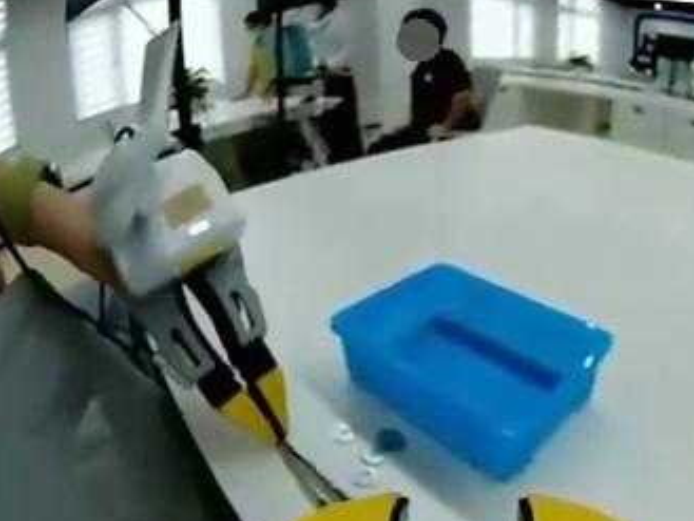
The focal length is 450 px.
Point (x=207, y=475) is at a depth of 0.29 metres.
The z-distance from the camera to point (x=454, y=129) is 2.05 metres.
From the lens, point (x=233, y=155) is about 2.88 metres away.
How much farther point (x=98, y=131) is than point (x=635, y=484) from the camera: 3.28 metres.
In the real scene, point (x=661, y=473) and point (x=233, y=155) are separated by 2.96 metres, point to point.
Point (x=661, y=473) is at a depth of 0.20 metres.
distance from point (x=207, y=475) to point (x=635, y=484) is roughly 0.29 metres
